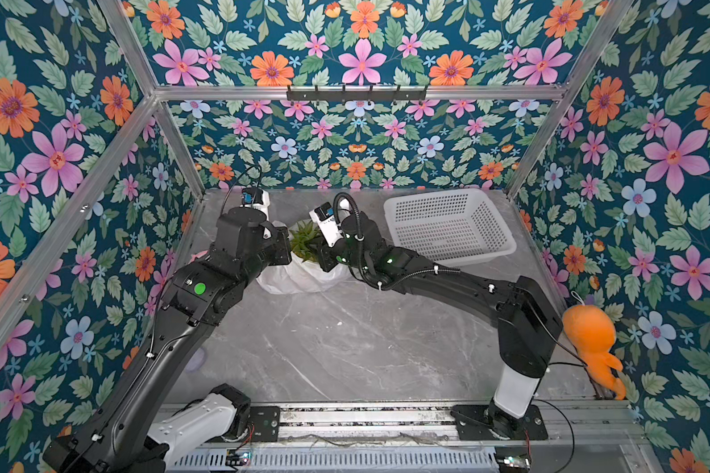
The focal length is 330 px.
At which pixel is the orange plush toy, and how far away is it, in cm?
(590, 330), 82.2 cm
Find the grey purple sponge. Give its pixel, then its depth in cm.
(197, 360), 82.9 cm
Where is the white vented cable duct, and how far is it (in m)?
(443, 459), 0.712 m
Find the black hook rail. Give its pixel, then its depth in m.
(399, 94), 0.931 m
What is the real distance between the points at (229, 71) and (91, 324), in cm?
72.4
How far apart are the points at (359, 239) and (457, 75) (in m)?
0.625
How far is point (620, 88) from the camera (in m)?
0.796
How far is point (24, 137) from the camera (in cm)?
58.7
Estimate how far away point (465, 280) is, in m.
0.538
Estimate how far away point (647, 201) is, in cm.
72.6
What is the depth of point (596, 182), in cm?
86.8
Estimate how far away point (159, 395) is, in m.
0.406
